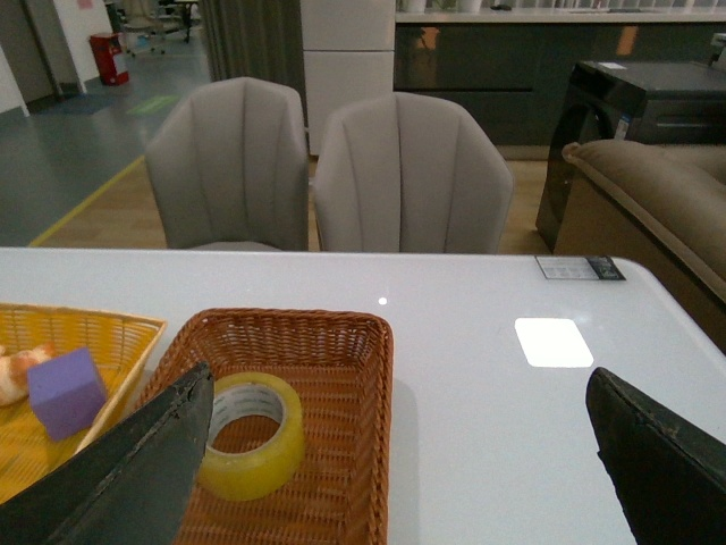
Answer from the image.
Where in the image do you see the table, and how far from the camera (in millimeters)? Not visible? Then just say "missing".

(x=488, y=374), 577 mm

